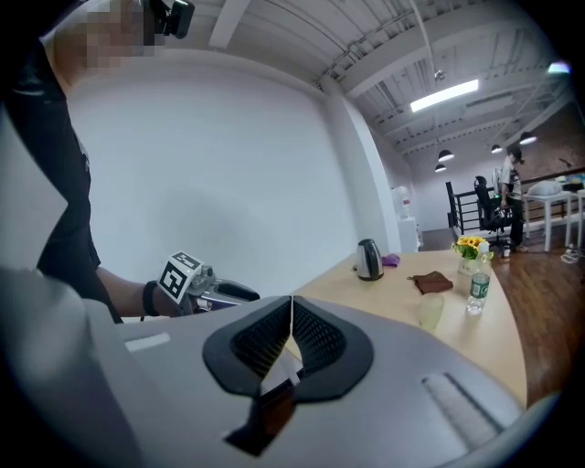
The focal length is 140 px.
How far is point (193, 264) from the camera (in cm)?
23.3
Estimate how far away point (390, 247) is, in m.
1.268
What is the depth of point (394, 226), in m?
1.415
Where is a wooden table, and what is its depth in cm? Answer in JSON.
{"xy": [384, 292], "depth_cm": 54.5}
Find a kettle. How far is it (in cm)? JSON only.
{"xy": [368, 260], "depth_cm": 66.9}
